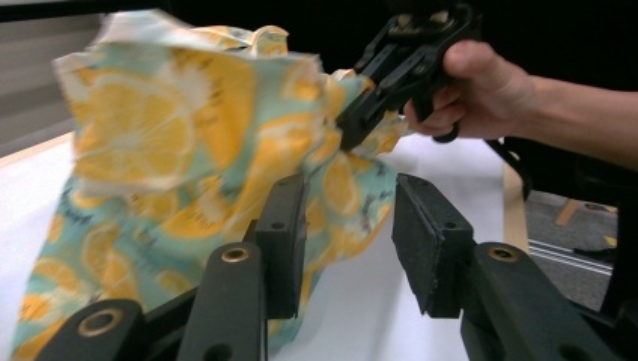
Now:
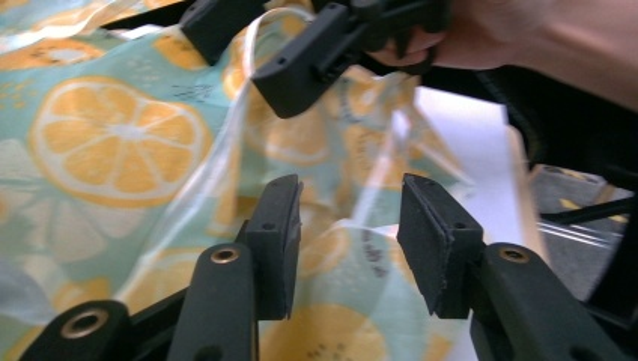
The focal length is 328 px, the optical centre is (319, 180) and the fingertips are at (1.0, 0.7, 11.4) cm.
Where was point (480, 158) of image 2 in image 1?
[474, 177]
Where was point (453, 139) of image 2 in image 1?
[452, 162]
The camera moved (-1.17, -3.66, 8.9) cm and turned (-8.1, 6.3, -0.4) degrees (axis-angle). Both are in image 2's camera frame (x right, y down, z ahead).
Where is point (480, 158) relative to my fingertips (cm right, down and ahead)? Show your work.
Match in image 1: (474, 177)
Lens distortion: small
Corrected for the turn = (474, 177) rotated by (8.1, -6.3, 0.4) degrees = (433, 132)
Shift in x = 433 - 480 = -47 px
Pixels from centre = 433 - 319 = 114 px
Depth = (focal length × move right - pixels from centre × move ahead) / shift = (328 × (-1.17) - 114 × 8.9) / (-47) = (-383.76 - 1014.6) / (-47) = -1398.36 / (-47) = 29.8 cm
Right of the camera ≈ 14.8 cm
Down from the camera ≈ -2.0 cm
From the fingertips = (right, down, depth) - fingertips = (14.8, -2.0, 29.8) - (1.0, 0.7, 11.4) = (13.8, -2.7, 18.4) cm
Between the fingers? no
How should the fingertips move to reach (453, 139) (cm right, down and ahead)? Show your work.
Match in image 1: (452, 162)
Lens distortion: small
Corrected for the turn = (452, 162) rotated by (8.1, -6.3, 0.4) degrees = (414, 117)
Shift in x = 414 - 453 = -39 px
Pixels from centre = 414 - 319 = 95 px
Depth = (focal length × move right - pixels from centre × move ahead) / shift = (328 × (-1.17) - 95 × 8.9) / (-39) = (-383.76 - 845.5) / (-39) = -1229.26 / (-39) = 31.5 cm
Right of the camera = (x - centre x) × depth / focal length = (453 - 319) × 31.5 / 328 = 12.9 cm
Down from the camera = (y - centre y) × depth / focal length = (139 - 180) × 31.5 / 328 = -3.9 cm
From the fingertips = (right, down, depth) - fingertips = (12.9, -3.9, 31.5) - (1.0, 0.7, 11.4) = (11.9, -4.6, 20.1) cm
Between the fingers? no
